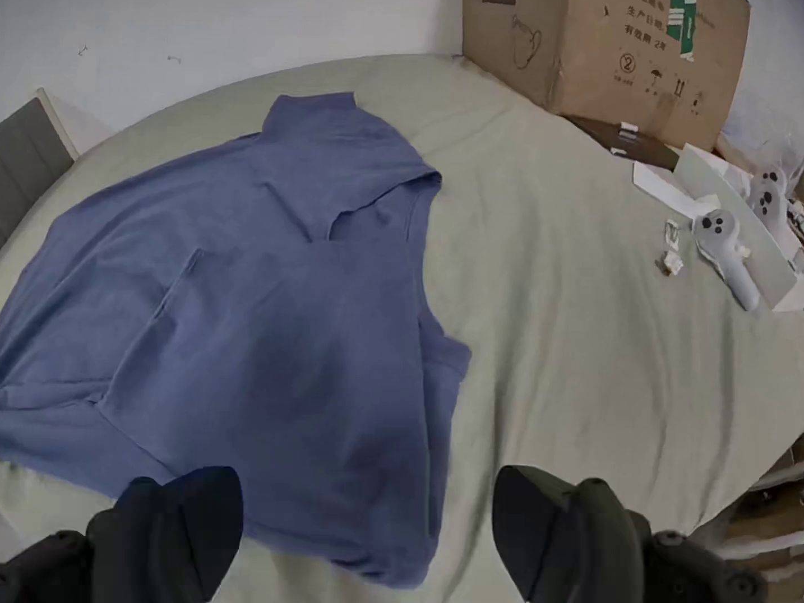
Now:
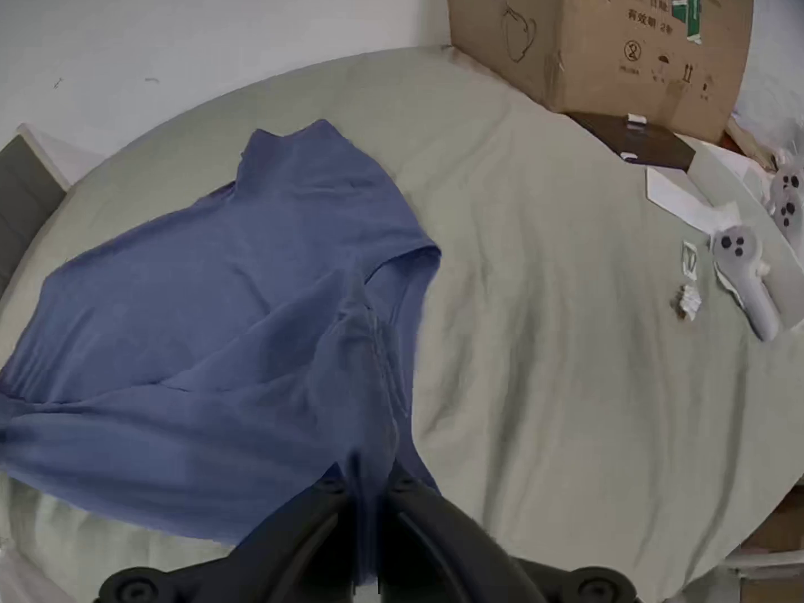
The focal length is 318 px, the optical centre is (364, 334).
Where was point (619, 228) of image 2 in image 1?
[607, 201]
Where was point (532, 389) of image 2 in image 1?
[532, 306]
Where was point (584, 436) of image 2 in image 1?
[584, 351]
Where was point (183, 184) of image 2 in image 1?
[202, 143]
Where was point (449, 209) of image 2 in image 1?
[455, 170]
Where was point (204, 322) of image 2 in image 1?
[218, 241]
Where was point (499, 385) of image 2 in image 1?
[502, 300]
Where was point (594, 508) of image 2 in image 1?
[601, 418]
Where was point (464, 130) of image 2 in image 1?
[470, 117]
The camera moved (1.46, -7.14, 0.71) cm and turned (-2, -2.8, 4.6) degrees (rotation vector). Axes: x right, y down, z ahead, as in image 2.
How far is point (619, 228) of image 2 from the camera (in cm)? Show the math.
In image 1: (607, 201)
Lens distortion: too large to triangulate
Estimated depth ~ 23.7 cm
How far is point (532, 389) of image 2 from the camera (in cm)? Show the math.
In image 1: (532, 306)
Lens distortion: too large to triangulate
Estimated depth ~ 18.6 cm
